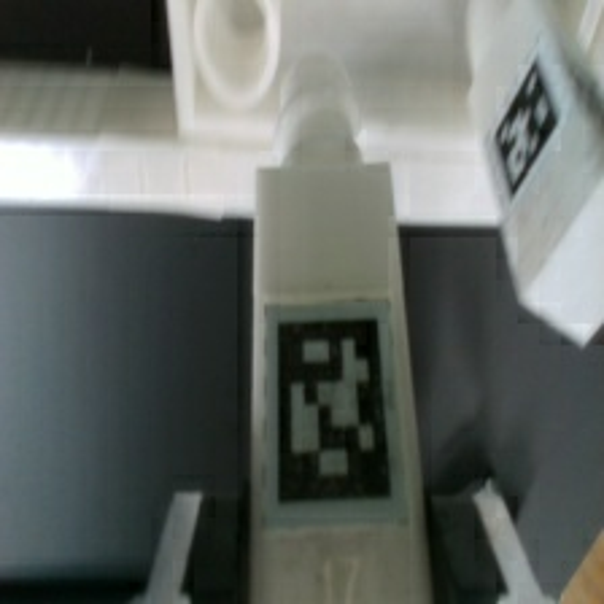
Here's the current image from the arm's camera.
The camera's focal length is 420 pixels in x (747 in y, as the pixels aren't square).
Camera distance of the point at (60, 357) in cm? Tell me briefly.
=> About 29 centimetres from the camera.
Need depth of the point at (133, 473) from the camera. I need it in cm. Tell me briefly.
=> I'd say 34 centimetres.
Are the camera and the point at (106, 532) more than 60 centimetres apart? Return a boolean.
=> false
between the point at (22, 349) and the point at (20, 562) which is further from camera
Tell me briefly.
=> The point at (20, 562) is farther.
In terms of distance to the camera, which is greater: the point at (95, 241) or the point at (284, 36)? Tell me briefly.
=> The point at (95, 241) is more distant.
